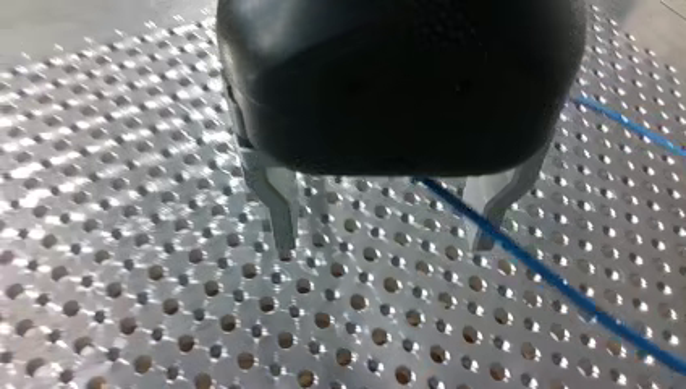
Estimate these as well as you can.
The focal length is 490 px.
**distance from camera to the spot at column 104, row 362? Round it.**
22 cm

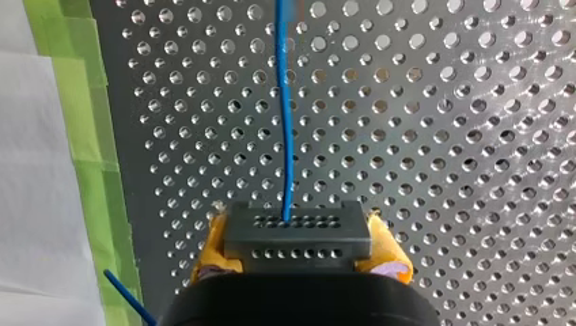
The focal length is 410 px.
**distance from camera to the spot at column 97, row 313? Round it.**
40 cm

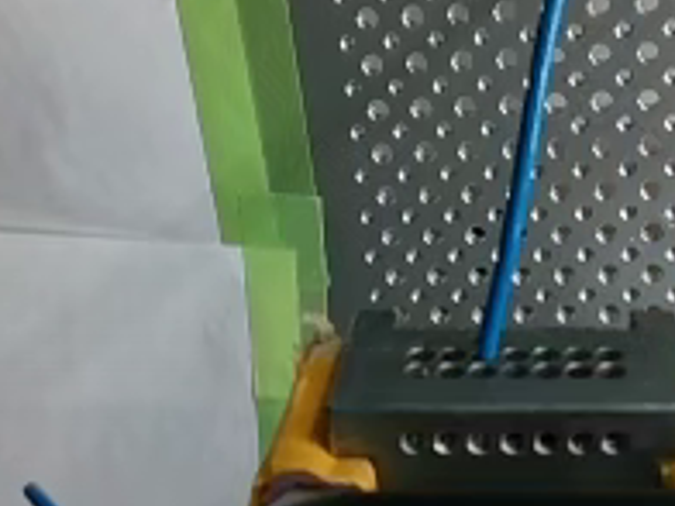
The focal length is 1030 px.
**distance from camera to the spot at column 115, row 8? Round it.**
48 cm

